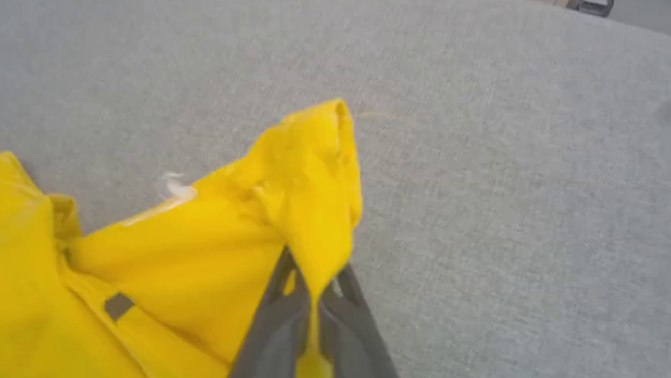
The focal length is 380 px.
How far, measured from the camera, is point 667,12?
0.83 metres

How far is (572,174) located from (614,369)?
0.305 ft

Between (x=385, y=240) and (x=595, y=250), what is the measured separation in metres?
0.10

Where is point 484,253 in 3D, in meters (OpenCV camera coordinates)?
(0.069, 0.031, 0.185)

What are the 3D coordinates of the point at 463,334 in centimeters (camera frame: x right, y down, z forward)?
(5.5, 6.3, 16.8)

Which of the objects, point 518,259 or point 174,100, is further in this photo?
point 174,100

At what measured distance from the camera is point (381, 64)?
240mm

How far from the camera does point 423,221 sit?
0.626ft

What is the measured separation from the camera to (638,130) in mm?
224

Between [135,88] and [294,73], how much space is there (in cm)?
9.8

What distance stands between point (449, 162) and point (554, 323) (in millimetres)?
88

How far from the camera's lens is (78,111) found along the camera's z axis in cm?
21.7

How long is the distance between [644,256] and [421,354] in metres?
0.12

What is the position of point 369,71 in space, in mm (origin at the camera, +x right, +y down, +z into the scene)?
(20, -71, 237)

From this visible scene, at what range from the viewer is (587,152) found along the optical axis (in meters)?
0.21

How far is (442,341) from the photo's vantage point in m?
0.17

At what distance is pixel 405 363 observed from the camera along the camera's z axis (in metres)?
0.16

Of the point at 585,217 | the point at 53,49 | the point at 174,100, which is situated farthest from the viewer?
the point at 53,49

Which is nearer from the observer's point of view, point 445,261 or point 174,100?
point 445,261

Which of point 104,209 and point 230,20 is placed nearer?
point 104,209

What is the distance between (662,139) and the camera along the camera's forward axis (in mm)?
222

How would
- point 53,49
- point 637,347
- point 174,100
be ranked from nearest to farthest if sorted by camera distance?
point 637,347 → point 174,100 → point 53,49

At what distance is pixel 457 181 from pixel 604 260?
0.244 feet
